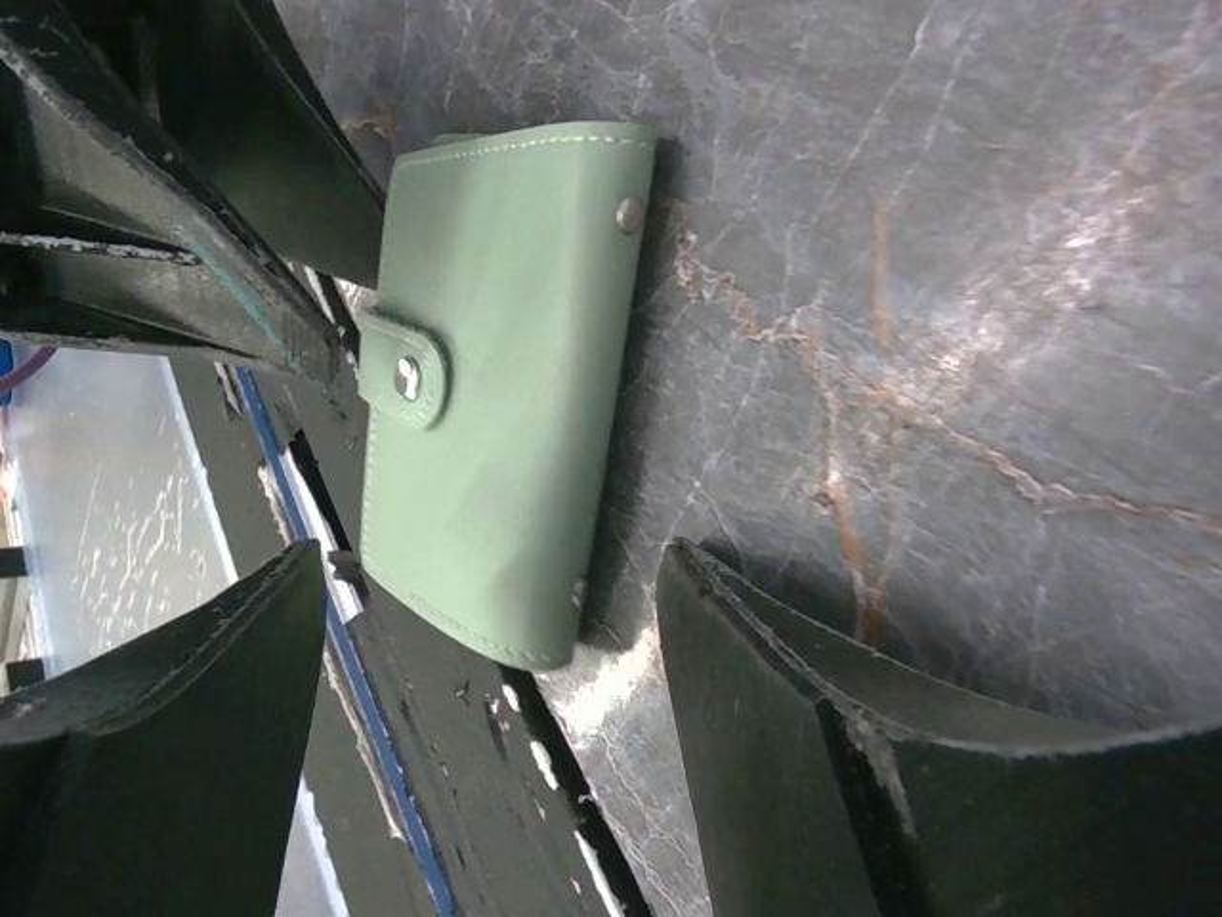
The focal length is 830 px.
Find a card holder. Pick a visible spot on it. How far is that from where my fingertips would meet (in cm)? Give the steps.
Where the fingertips would meet: pixel (491, 554), depth ≈ 15.0 cm
Card holder: pixel (495, 323), depth ≈ 16.6 cm
Forward = object depth − fingertip depth = 16.6 − 15.0 = 1.6 cm
Right of the fingertips ≈ 0.1 cm
Down from the fingertips ≈ -4.4 cm
Distance = √(forward² + right² + down²) = √(1.6² + 0.1² + (-4.4)²) = 4.7 cm
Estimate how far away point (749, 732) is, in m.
0.096
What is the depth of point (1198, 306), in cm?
9.3
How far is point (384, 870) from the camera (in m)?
0.235
